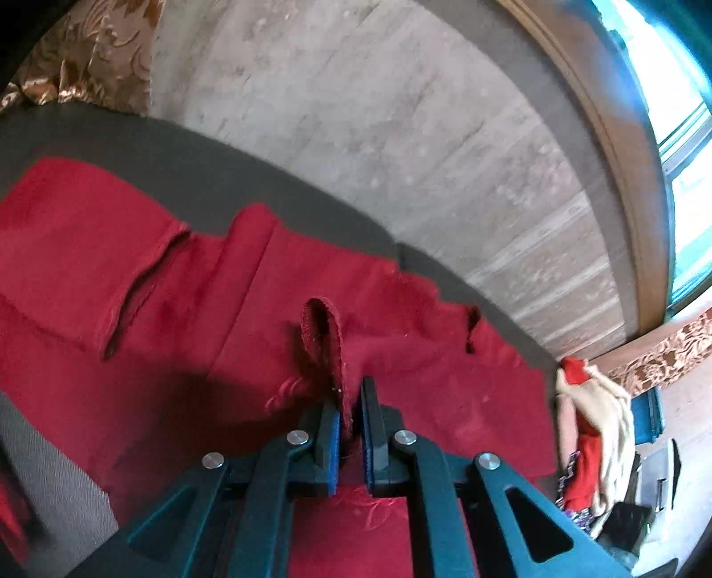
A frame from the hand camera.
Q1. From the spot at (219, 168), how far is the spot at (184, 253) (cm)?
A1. around 12 cm

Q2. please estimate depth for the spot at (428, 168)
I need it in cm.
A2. around 30 cm

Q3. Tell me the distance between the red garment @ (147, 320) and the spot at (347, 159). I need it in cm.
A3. around 28 cm

